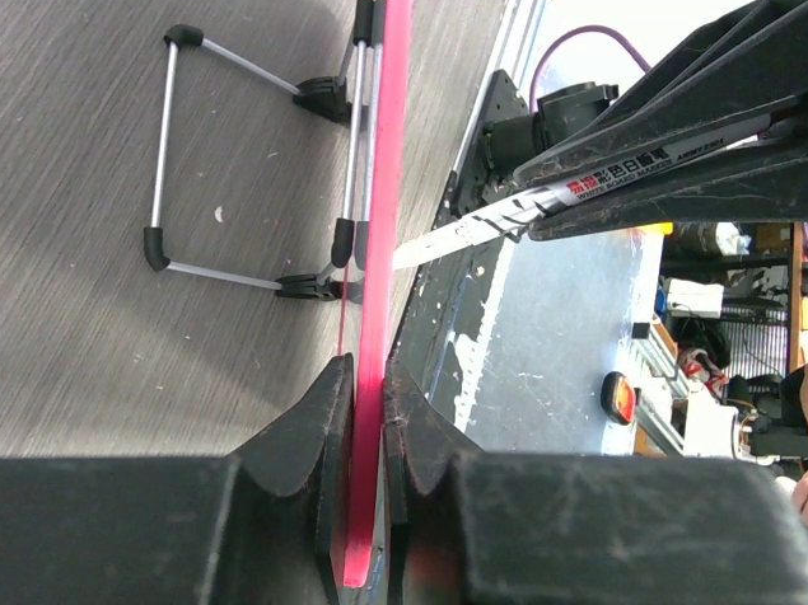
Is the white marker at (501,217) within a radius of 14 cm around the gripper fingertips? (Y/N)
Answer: Y
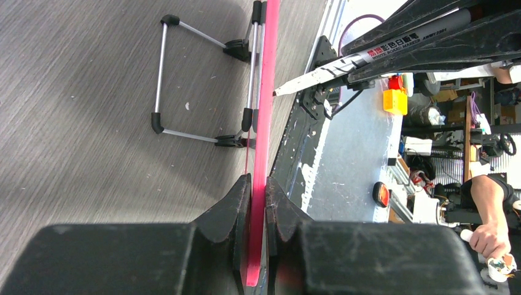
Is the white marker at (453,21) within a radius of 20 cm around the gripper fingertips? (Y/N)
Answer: Y
